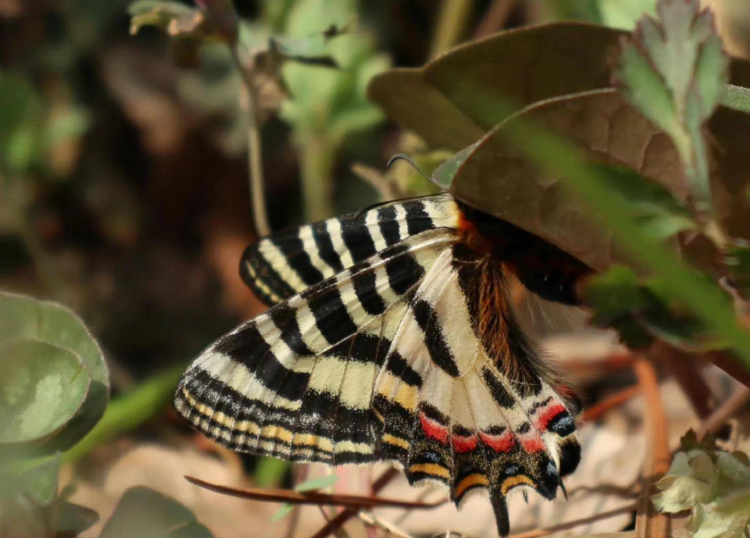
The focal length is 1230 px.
The thin brown stick @ 312,496 lies at roughly 12.3 centimetres from the camera.
Looking through the camera, the green stem @ 253,149 is about 14.7 centimetres away.
The picture puts the butterfly @ 396,352 at a depth of 11.8 centimetres.
From the lens, the surface at 467,287 is about 12.0 centimetres away.
The camera sees the surface at 603,431 at a depth of 13.5 centimetres.
Of the surface at 172,285 and the surface at 323,170, the more remote from the camera is the surface at 172,285.
